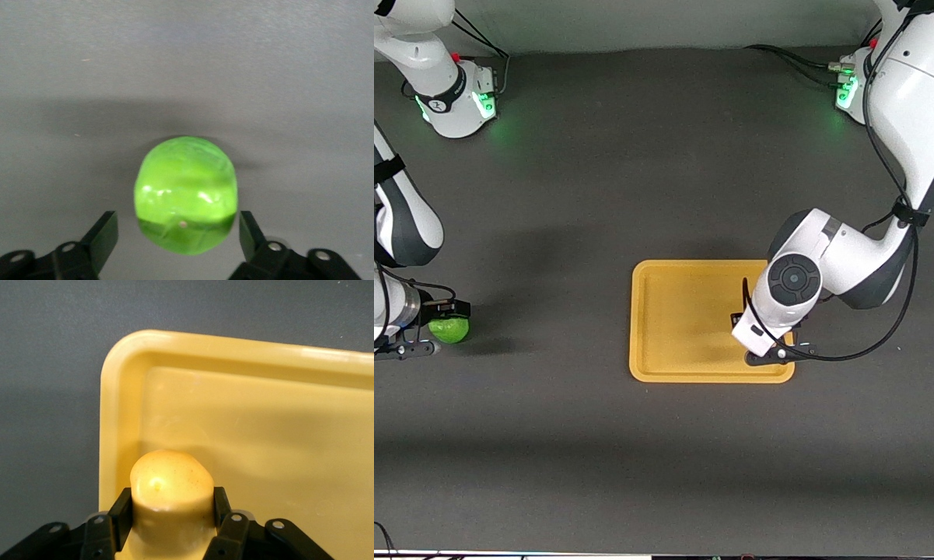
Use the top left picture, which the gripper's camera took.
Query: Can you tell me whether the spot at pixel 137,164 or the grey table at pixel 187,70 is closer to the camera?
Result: Closer: the grey table at pixel 187,70
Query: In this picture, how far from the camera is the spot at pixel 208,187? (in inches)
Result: Close to 5 inches.
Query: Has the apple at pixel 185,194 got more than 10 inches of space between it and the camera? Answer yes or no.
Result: No
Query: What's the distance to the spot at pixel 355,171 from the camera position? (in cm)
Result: That's 18 centimeters.
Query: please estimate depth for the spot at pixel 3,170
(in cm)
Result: I'd estimate 19 centimeters.
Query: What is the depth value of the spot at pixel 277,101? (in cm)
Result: Depth: 16 centimeters.
